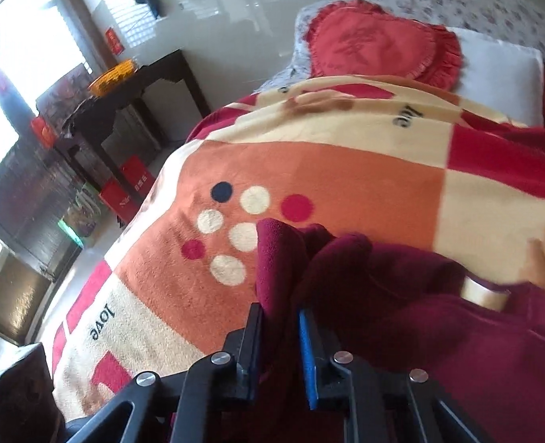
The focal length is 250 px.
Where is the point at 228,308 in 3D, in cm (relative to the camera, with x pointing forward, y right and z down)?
(21.7, -4.1, 8.1)

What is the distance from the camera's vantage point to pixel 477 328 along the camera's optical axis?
3.90 inches

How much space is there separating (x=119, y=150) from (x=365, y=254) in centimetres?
231.1

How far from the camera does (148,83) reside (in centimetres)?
118.9

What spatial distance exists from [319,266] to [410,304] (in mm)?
68

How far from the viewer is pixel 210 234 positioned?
0.887ft

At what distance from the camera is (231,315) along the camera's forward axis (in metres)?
0.212

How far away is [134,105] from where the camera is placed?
177.2 cm

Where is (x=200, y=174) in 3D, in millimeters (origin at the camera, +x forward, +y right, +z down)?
(330, -99, -67)

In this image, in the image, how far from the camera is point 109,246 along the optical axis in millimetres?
1467

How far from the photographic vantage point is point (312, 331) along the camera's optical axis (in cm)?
8.4

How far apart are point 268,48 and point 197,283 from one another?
1.284 meters

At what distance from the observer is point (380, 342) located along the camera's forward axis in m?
0.122

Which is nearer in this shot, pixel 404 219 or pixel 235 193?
pixel 404 219

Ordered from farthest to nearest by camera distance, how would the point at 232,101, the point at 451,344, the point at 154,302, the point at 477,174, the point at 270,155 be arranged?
1. the point at 232,101
2. the point at 270,155
3. the point at 154,302
4. the point at 477,174
5. the point at 451,344

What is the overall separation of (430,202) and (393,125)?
0.356 feet

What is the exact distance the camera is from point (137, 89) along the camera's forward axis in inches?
44.84

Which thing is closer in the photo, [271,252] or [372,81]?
[271,252]

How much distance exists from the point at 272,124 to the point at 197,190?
0.135m

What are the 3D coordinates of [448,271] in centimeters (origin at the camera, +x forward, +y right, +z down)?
(13.1, 11.8, 3.0)

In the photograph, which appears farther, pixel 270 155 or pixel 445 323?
pixel 270 155

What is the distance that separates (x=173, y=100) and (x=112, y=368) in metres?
1.913

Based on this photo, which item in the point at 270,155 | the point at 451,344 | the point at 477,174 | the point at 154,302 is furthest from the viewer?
the point at 270,155
